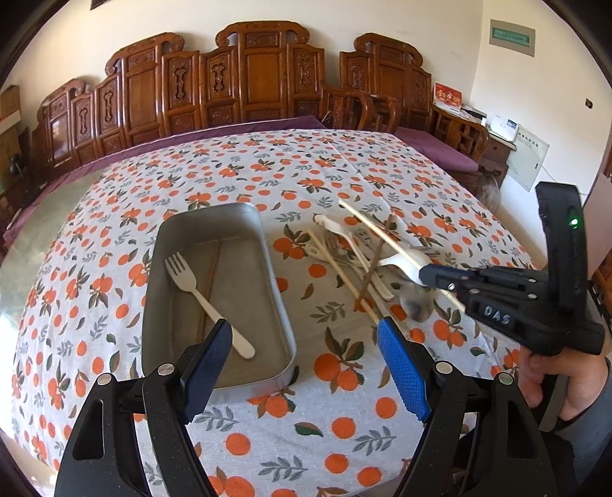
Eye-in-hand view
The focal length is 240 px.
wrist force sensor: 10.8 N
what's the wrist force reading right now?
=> 10.8 N
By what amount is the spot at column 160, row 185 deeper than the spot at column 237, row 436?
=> 25.6 cm
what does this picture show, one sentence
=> A wrist-style view of a gripper over a table with a patterned cloth, where a grey bin and scattered utensils sit while a second handheld gripper works from the right.
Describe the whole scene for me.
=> A table with an orange-fruit print cloth holds a grey bin with a white fork and a brown stick-like utensil in it, next to a loose pile of spoons, chopsticks and other utensils. Black gripper fingers with blue pads reach in from the bottom, and at the right a hand holds another black gripper device. Carved dark wood seating with purple cushions lines the far side of the room.
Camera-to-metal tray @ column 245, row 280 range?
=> 25.9 cm
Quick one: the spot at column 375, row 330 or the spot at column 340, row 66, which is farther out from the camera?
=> the spot at column 340, row 66
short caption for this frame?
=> Sorting utensils on a fruit-print tablecloth
